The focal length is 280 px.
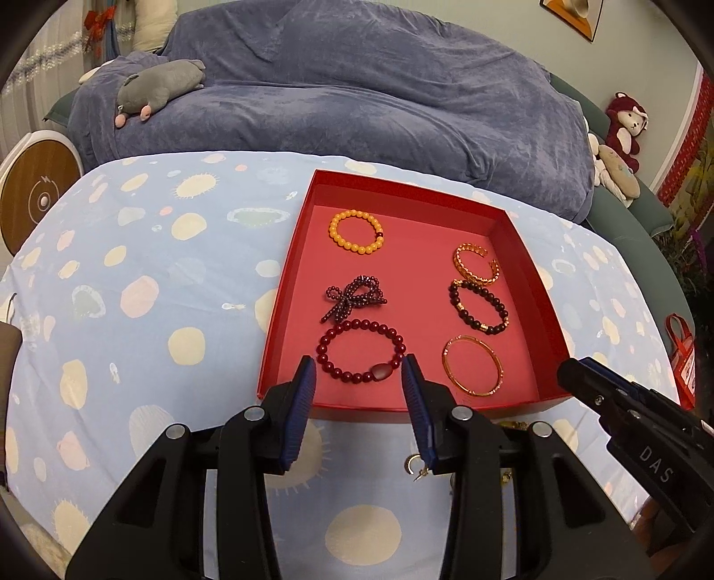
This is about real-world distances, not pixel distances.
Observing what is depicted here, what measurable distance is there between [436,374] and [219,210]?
292 mm

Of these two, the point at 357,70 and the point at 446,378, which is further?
the point at 357,70

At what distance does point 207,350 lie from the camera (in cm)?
18.8

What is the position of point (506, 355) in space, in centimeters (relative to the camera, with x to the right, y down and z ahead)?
(14.2, 6.3, 23.0)

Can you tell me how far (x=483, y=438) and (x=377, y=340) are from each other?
15.9cm

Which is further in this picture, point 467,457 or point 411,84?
point 411,84

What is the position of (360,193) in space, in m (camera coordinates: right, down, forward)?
(0.004, -0.110, 0.301)

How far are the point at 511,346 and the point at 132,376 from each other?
13.49 inches

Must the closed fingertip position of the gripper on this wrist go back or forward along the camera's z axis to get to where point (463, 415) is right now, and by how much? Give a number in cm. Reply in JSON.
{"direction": "back", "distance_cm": 5.6}

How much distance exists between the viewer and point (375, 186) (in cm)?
29.4

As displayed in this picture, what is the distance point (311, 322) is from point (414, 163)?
740mm

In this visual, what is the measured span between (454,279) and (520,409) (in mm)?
153

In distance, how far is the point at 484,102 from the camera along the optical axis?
3.016ft

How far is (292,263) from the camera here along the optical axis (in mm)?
215

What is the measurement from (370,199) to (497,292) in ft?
0.592

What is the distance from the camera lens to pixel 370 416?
6.13 inches

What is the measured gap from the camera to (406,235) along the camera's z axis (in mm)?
309

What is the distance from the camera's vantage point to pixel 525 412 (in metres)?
0.184

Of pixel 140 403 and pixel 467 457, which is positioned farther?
pixel 140 403

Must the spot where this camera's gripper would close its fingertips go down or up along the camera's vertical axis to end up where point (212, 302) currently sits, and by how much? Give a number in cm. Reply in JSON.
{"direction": "up", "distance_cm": 2.4}

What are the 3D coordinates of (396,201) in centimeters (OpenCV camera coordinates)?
(4.5, -10.3, 30.8)

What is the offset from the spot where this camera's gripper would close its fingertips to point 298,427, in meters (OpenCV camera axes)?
(-0.020, 0.013, -0.045)

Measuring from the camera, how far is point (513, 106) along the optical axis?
90.0cm

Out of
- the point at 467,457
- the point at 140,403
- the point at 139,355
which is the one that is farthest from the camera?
the point at 139,355

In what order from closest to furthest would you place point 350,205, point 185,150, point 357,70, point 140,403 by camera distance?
point 140,403 → point 350,205 → point 185,150 → point 357,70

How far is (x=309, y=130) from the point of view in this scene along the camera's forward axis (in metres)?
0.705

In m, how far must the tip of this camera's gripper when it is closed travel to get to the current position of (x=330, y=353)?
0.080
